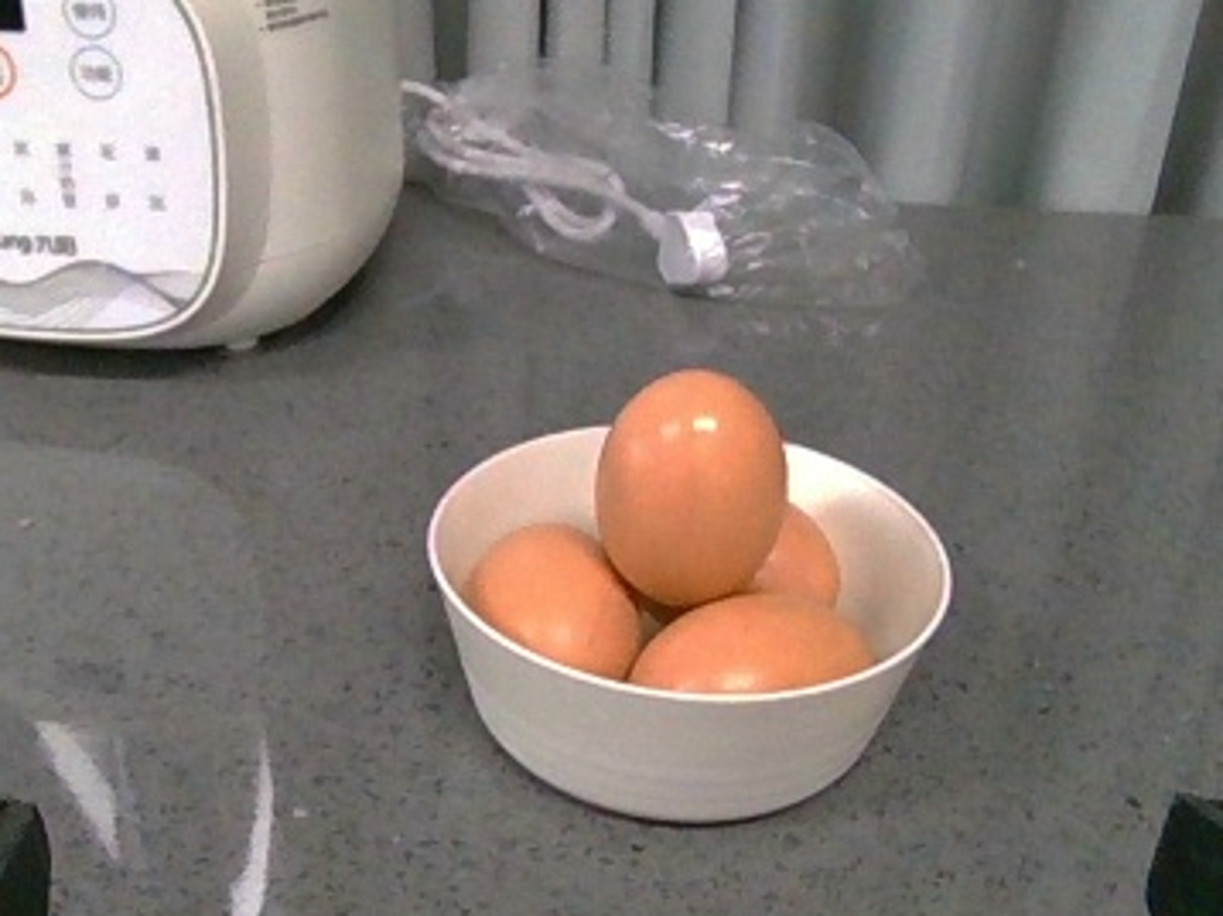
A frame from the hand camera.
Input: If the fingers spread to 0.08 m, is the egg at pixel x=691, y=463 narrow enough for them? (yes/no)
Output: yes
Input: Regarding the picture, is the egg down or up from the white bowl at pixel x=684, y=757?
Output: up
